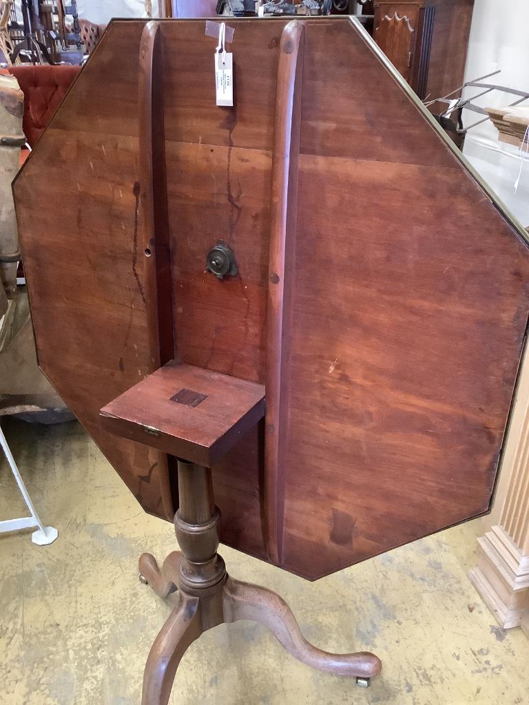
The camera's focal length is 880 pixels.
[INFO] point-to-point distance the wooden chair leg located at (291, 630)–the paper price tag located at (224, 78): 1.23 metres.
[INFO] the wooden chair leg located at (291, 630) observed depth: 1.99 metres.
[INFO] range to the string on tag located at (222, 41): 1.39 metres.
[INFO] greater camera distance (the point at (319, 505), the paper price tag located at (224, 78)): The point at (319, 505).
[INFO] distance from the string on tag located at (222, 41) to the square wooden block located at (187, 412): 0.61 metres.
